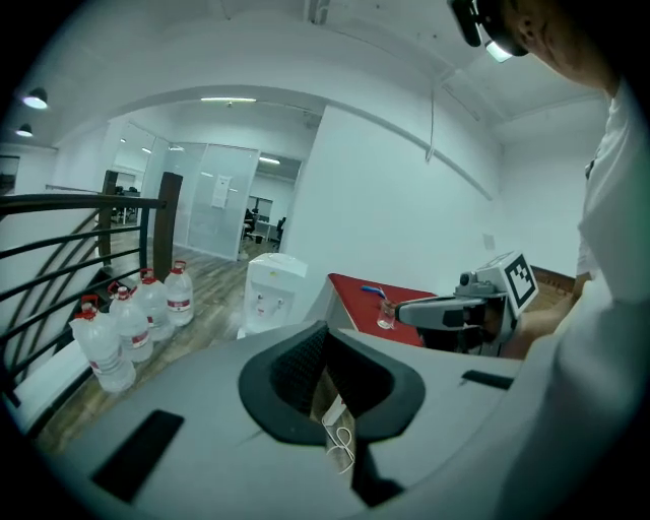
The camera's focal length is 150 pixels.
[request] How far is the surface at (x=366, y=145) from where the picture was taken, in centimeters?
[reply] Estimated at 111 centimeters.
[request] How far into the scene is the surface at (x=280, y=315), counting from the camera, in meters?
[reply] 0.83 meters, roughly.
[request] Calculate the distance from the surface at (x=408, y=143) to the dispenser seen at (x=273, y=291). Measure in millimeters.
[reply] roughly 1686 millimeters
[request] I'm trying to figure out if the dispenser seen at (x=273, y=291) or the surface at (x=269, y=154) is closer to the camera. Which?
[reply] Pretty sure it's the dispenser seen at (x=273, y=291).
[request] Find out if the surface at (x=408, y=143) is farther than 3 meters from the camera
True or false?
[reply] false
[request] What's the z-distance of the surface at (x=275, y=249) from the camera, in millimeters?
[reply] Somewhere near 5162 millimeters.
